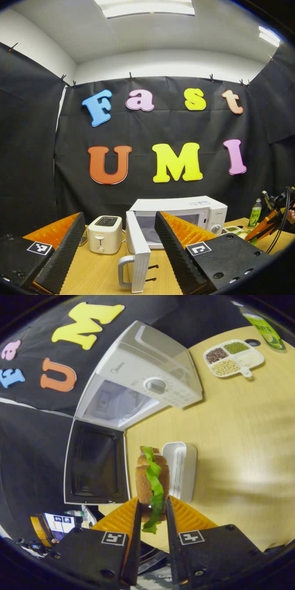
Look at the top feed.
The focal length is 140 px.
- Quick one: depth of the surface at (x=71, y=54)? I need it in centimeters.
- 157.2 centimeters
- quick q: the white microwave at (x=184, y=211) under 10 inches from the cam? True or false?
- false
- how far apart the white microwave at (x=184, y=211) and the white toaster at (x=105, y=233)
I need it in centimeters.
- 30.0 centimeters
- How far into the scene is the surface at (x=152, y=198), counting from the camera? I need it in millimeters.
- 840 millimeters
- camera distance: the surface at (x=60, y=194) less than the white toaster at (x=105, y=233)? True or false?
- false
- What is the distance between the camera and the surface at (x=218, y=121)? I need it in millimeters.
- 998 millimeters
